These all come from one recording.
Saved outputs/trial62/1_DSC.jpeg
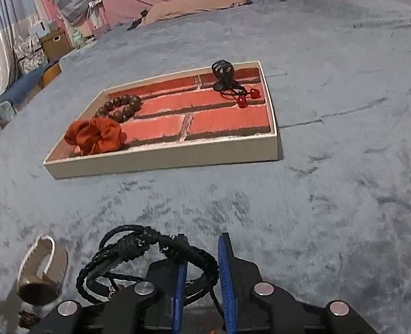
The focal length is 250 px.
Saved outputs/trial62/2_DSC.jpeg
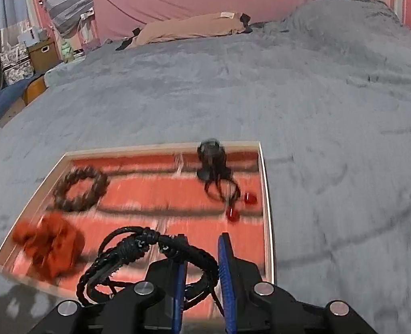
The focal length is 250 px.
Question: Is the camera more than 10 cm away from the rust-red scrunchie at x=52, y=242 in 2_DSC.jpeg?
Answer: yes

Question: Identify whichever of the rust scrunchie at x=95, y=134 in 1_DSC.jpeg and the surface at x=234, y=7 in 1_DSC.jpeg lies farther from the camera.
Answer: the surface at x=234, y=7 in 1_DSC.jpeg

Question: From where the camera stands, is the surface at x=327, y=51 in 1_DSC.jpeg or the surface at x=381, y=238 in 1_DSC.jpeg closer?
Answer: the surface at x=381, y=238 in 1_DSC.jpeg

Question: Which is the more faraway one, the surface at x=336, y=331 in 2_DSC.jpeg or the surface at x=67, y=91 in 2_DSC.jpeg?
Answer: the surface at x=67, y=91 in 2_DSC.jpeg

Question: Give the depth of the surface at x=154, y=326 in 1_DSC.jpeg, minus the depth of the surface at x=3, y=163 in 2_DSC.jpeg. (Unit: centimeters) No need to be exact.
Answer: -41 cm

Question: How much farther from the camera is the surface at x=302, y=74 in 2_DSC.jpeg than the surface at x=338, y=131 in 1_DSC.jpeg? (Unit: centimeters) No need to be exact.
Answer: 36 cm

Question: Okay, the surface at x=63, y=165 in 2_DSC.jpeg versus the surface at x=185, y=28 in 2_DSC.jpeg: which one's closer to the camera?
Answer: the surface at x=63, y=165 in 2_DSC.jpeg

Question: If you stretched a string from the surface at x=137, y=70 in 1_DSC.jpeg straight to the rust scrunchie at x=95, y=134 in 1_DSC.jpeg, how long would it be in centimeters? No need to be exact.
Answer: 38 cm

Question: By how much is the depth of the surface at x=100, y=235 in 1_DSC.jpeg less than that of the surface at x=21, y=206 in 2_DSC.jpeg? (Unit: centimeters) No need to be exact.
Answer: 10 cm

